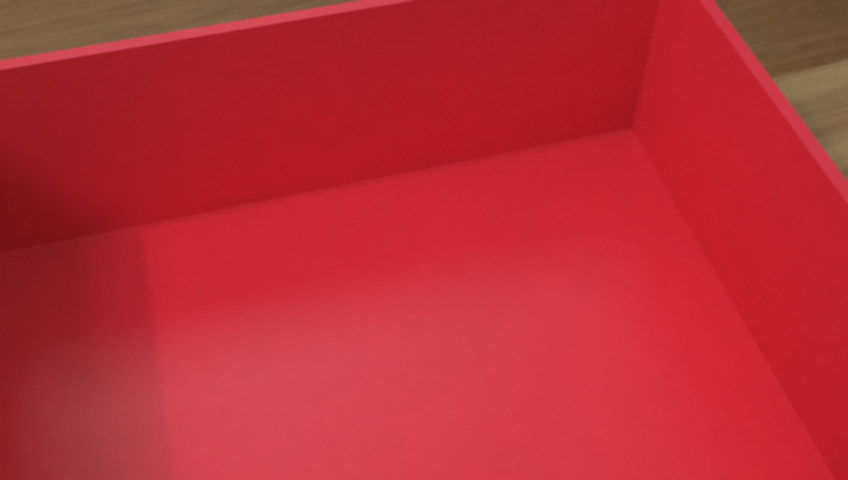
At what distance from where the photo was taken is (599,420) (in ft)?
1.025

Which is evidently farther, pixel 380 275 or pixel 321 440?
pixel 380 275

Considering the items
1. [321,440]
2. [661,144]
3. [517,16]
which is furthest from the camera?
[661,144]

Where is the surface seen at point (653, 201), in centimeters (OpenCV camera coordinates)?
(8.4, -1.4, 37.0)

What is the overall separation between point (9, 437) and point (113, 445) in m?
0.032

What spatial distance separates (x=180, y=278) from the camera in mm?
347

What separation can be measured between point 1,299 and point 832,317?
10.36 inches

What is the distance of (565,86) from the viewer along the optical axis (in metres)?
0.368

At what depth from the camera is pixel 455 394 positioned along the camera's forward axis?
1.044 ft

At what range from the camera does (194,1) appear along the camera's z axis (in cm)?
177.3

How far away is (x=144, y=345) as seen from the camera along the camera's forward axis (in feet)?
1.081

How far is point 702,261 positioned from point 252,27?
0.562ft

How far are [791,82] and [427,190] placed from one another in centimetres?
16.4

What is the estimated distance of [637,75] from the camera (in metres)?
0.373

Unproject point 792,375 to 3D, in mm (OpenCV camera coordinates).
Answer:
(113, 42, 312)

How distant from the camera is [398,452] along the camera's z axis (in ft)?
1.001

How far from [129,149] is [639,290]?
177 millimetres

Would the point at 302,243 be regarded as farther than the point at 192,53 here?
Yes

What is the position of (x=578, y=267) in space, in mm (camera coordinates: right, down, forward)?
(53, 10, 351)

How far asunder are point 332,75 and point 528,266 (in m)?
0.093

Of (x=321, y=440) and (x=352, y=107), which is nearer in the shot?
(x=321, y=440)

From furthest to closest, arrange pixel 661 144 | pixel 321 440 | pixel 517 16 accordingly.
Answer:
pixel 661 144
pixel 517 16
pixel 321 440

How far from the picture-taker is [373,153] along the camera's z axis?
0.367 m
